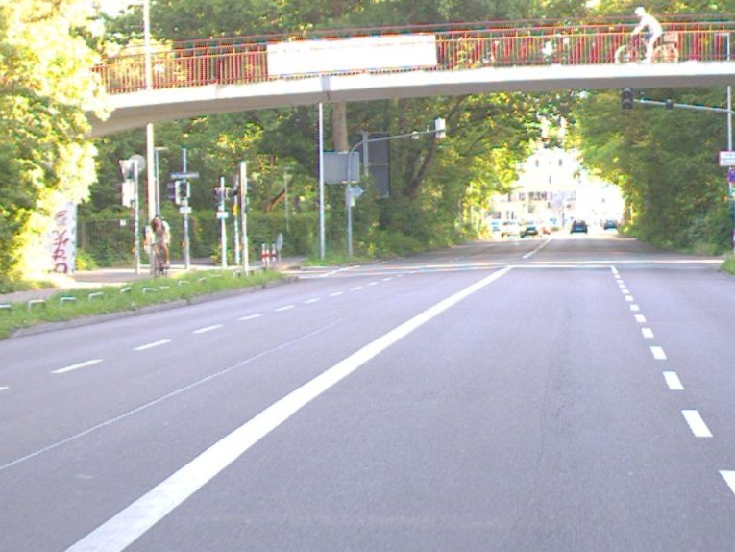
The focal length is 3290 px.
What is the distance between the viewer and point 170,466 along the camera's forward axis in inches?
754

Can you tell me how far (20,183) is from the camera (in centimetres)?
7451

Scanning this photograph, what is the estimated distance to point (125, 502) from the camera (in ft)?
56.1

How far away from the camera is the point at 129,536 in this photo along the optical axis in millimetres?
15310

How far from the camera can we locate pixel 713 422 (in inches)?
930
